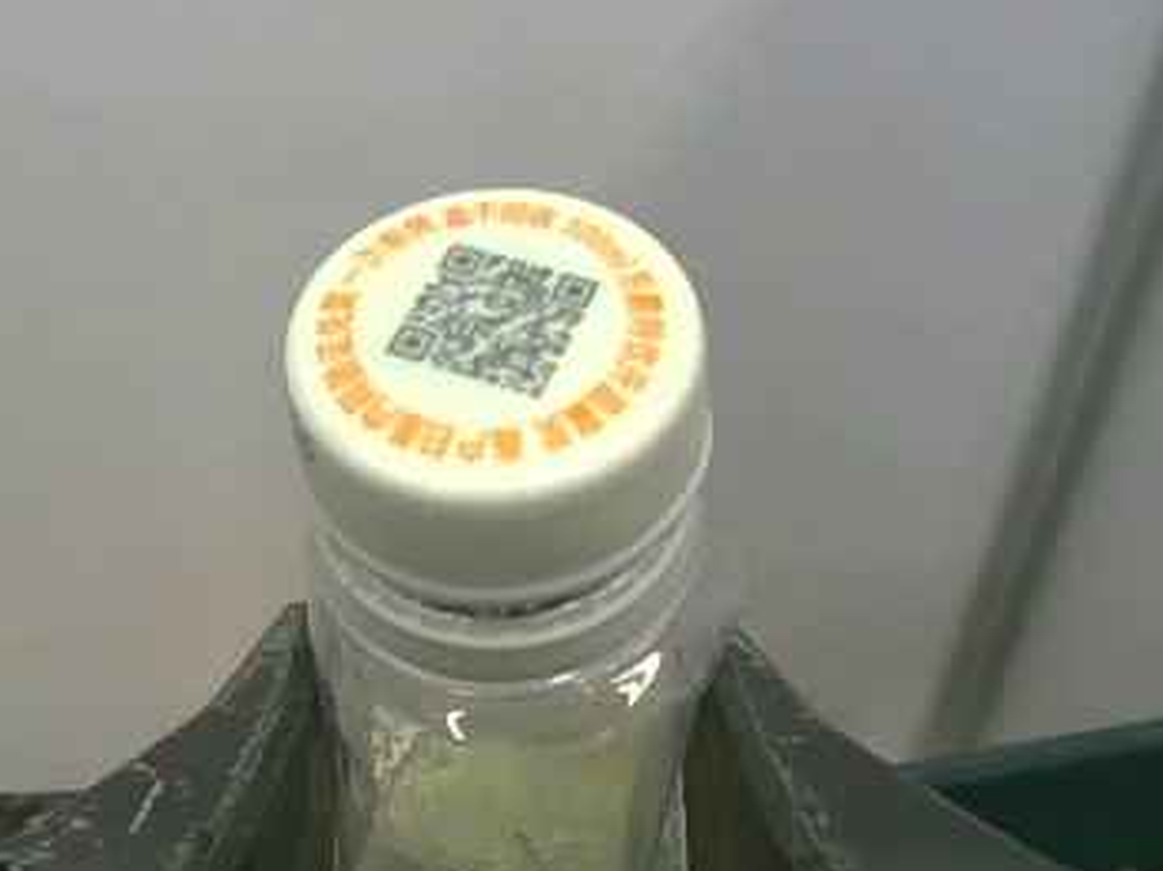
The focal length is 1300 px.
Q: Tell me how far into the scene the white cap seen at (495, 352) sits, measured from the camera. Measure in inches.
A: Roughly 3.8in.
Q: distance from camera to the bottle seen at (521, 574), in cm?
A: Estimated at 9.6cm.
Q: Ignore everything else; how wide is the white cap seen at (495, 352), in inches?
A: Looks like 1.2in.
